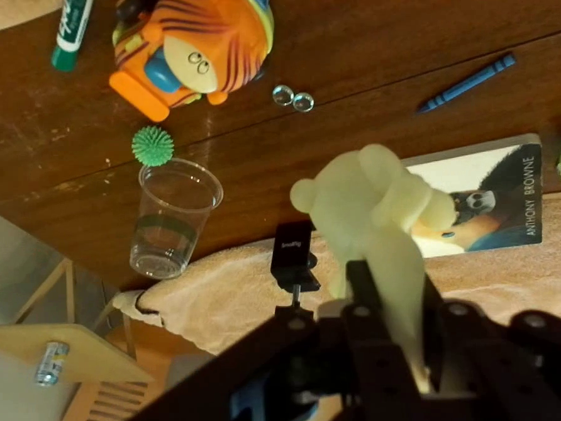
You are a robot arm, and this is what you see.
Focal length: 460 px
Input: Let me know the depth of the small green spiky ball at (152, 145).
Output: 43.9 cm.
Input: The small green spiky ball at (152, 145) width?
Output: 3.9 cm.
